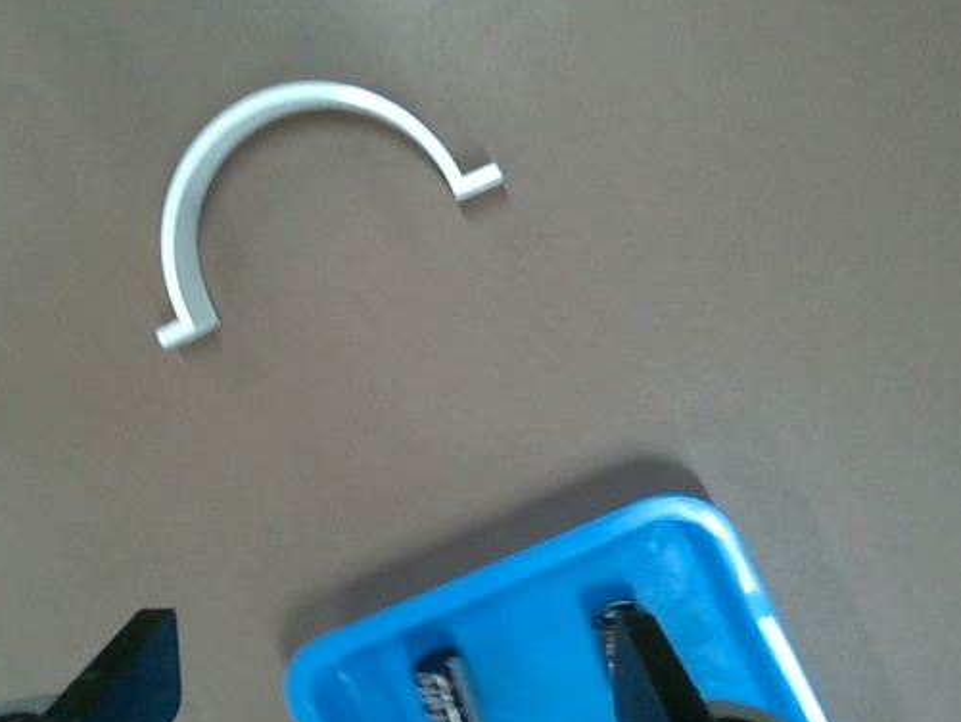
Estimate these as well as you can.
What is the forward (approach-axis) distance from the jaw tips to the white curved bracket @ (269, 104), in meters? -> 0.220 m
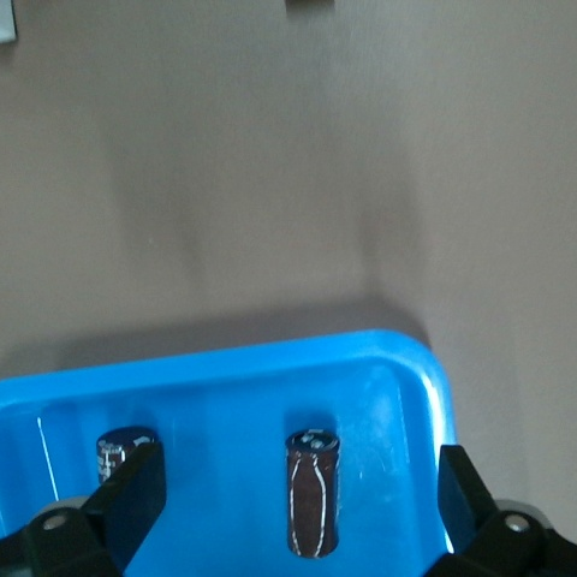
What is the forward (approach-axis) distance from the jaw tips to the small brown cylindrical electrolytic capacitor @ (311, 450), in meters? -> 0.078 m
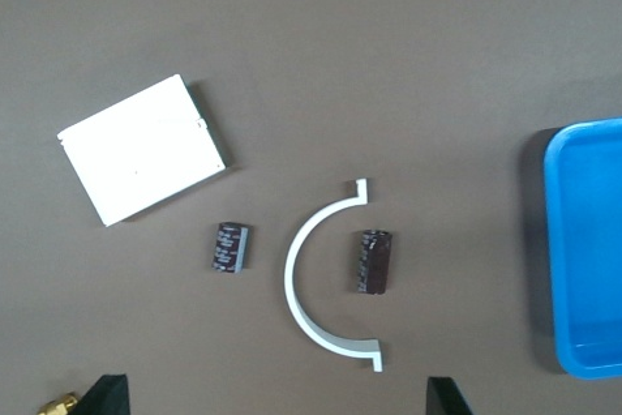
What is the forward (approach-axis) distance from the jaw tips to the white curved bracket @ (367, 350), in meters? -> 0.350 m
